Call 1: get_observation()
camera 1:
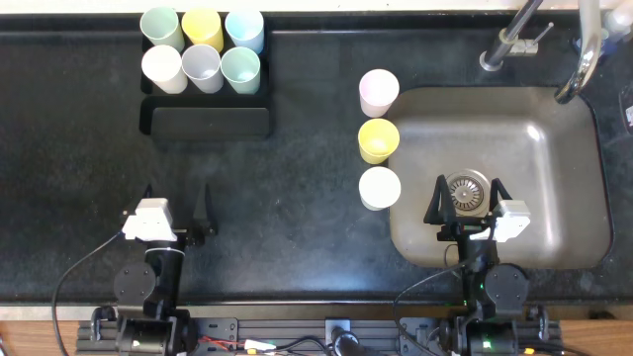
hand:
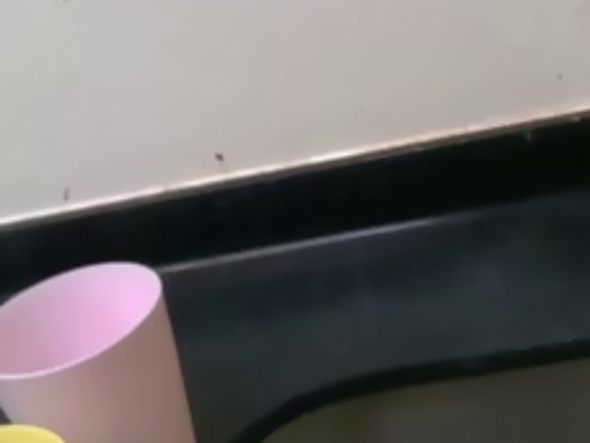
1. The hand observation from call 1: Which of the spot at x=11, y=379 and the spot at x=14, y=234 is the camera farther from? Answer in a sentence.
The spot at x=14, y=234 is more distant.
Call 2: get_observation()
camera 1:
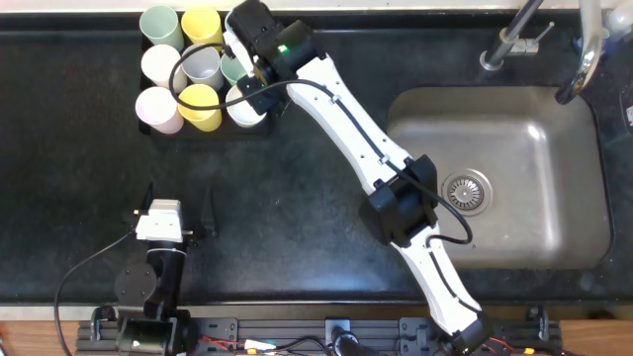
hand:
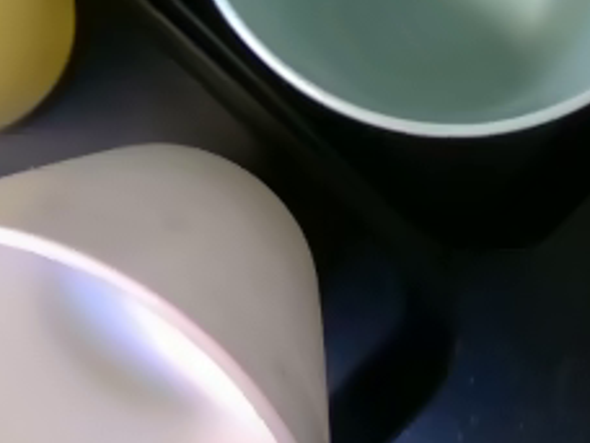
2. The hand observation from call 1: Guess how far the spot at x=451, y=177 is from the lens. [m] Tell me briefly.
0.476 m, roughly.
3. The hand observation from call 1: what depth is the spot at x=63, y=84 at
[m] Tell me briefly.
Approximately 0.489 m.
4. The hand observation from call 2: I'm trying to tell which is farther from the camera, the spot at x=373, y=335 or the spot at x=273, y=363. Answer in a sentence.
The spot at x=373, y=335 sits farther back.
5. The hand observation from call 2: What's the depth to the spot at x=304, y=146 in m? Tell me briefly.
Close to 0.196 m.
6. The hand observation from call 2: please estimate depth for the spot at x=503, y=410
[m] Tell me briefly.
About 0.194 m.
